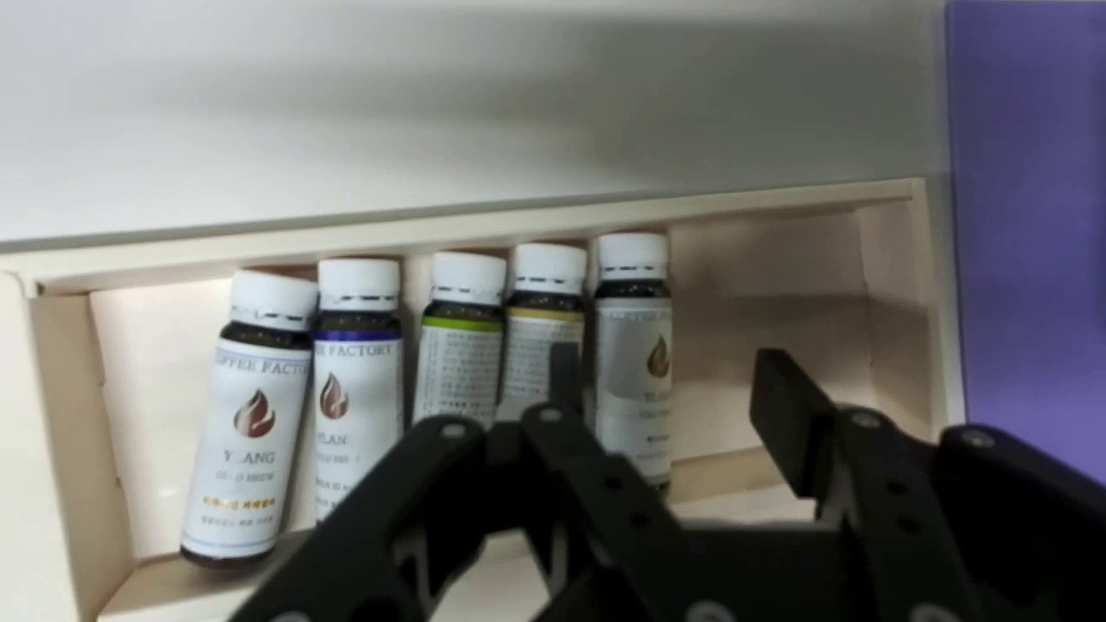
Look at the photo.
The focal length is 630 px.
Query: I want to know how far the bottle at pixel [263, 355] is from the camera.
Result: 17.6 cm.
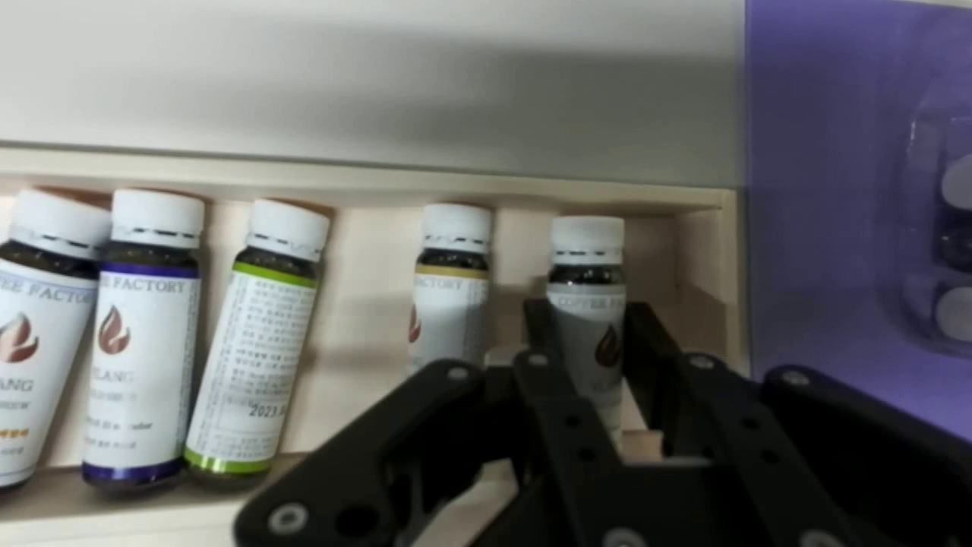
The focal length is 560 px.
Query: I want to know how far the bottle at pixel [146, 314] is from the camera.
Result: 14.8 cm.
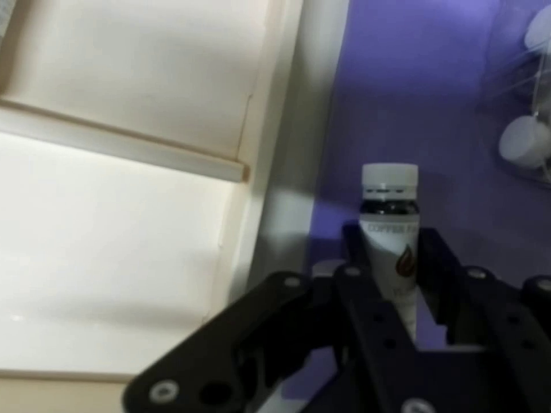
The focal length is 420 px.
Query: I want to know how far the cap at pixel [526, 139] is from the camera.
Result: 19.2 cm.
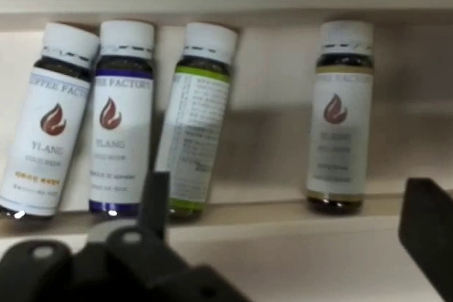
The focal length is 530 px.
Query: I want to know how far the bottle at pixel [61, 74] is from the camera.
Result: 20.7 cm.
